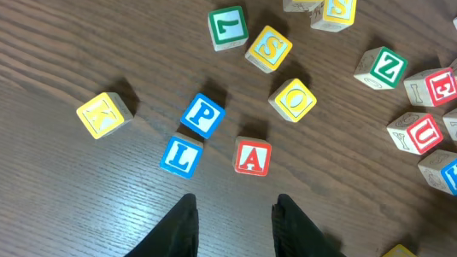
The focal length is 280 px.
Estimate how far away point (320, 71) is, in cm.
28.1
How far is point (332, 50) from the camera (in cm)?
28.1
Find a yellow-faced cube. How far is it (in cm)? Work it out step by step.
Pixel: (293, 100)
Endpoints: (281, 87), (305, 113)
Size in the image = sqrt((305 - 281)**2 + (113 - 87)**2) = 35 px
Actual size ~ 3.3 cm
Depth = focal length * actual size / size in the image = 280 * 3.3 / 35 = 26.4 cm
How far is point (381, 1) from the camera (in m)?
0.28
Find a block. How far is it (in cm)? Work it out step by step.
Pixel: (105, 114)
Endpoints: (86, 126), (122, 101)
Size in the image = sqrt((122 - 86)**2 + (126 - 101)**2) = 44 px
Actual size ~ 3.7 cm
Depth = focal length * actual size / size in the image = 280 * 3.7 / 44 = 23.5 cm
